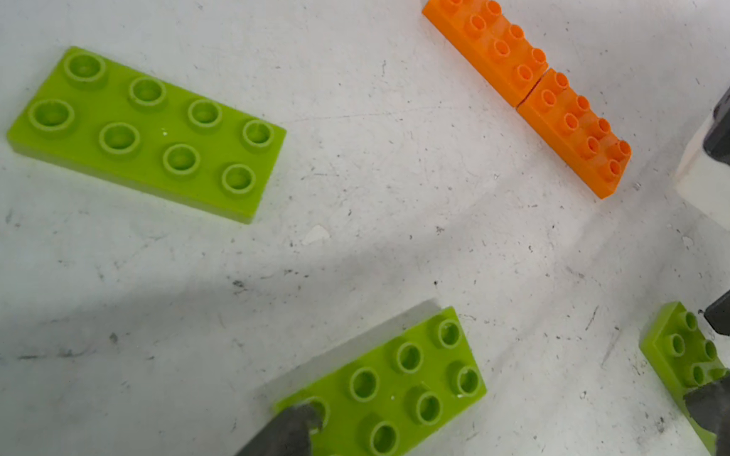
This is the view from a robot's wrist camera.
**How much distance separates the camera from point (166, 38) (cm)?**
Roughly 17.9 centimetres

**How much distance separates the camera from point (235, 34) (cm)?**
Roughly 18.7 centimetres

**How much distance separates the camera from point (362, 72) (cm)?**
Roughly 20.0 centimetres

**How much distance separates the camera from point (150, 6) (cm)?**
Roughly 18.0 centimetres

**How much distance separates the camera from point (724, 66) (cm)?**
Roughly 30.9 centimetres

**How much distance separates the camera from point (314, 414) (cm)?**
Roughly 15.2 centimetres

